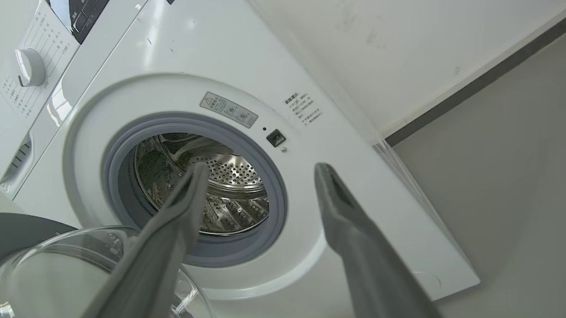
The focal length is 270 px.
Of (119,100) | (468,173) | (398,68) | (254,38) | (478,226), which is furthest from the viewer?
(398,68)

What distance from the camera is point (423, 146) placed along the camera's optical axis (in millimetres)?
936

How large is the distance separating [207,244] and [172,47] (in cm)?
42.6

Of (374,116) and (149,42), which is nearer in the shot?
(149,42)

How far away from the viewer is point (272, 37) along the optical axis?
1.065ft

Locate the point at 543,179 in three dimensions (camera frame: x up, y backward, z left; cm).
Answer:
(-4.3, -61.1, -55.3)

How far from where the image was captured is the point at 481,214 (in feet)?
2.13

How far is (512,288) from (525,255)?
71 mm

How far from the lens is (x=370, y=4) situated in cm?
82.5

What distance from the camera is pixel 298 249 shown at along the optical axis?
0.52 meters

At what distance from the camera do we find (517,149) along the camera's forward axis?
2.306 ft

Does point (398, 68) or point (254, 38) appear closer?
point (254, 38)

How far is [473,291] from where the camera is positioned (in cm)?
55.2

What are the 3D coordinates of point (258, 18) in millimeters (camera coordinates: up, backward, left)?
(166, -315, 29)

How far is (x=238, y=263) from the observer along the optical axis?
559mm

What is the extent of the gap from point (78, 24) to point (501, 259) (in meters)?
0.83

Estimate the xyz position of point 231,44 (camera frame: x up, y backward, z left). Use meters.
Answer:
(0.143, -0.330, 0.065)

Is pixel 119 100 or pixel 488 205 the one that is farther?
pixel 488 205

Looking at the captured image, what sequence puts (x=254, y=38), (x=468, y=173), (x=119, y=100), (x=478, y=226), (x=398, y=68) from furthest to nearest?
(x=398, y=68) → (x=468, y=173) → (x=478, y=226) → (x=119, y=100) → (x=254, y=38)

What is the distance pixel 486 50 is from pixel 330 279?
853 mm

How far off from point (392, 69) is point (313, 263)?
69.5 cm

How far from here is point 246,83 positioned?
1.157 feet

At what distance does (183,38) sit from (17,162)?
417mm
